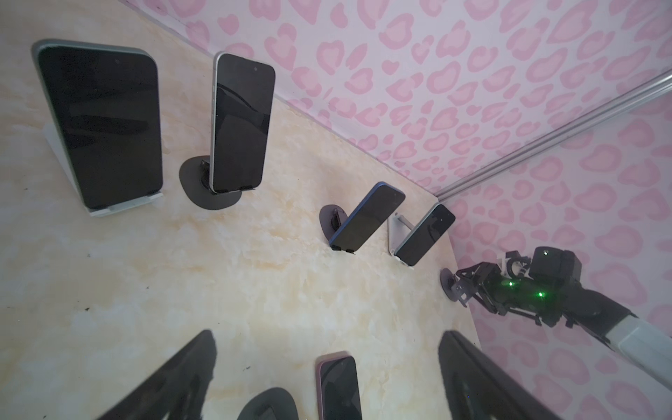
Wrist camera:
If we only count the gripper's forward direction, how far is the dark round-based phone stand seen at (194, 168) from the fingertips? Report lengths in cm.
Approximately 26.6 centimetres.
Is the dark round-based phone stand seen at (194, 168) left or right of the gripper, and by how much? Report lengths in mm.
185 millimetres left.
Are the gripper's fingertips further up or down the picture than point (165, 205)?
Down.
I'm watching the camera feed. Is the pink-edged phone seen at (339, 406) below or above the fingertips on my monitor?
Below.
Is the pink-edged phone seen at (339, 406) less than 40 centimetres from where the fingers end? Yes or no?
Yes.
